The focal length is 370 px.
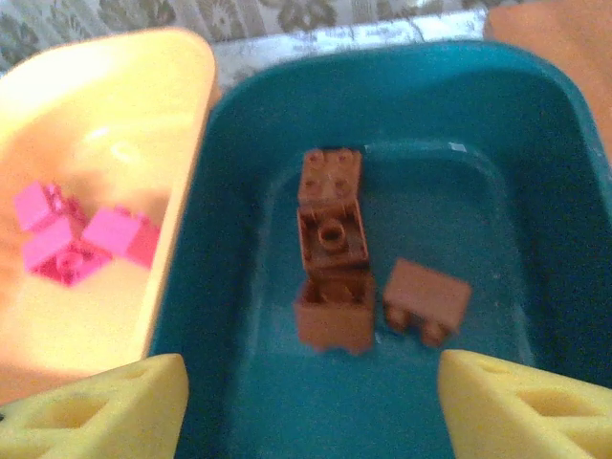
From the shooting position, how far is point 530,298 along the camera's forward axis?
6.69 inches

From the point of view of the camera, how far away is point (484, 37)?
0.24 m

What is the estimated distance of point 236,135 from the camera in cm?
19.3

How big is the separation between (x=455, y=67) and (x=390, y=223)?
8.2cm

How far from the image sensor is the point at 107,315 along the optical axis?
21.5cm

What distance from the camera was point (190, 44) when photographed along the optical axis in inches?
8.05

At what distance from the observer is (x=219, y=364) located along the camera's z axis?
0.560 ft

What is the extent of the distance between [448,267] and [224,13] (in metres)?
0.27

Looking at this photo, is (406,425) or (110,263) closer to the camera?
(406,425)

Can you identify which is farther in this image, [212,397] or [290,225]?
[290,225]

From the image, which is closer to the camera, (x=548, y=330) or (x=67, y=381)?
(x=548, y=330)

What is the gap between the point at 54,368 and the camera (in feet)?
0.68

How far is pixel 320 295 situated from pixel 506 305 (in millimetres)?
87

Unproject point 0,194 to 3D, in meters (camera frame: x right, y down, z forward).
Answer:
(-0.194, -0.022, 0.232)

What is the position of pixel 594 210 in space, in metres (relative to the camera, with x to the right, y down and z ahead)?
(0.099, -0.006, 0.128)

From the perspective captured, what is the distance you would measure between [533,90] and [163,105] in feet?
0.73

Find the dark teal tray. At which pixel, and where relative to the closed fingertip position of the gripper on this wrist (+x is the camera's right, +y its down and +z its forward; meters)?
(535,191), offset (0.103, -0.053, 0.077)

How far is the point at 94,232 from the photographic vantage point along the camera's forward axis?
20.0cm
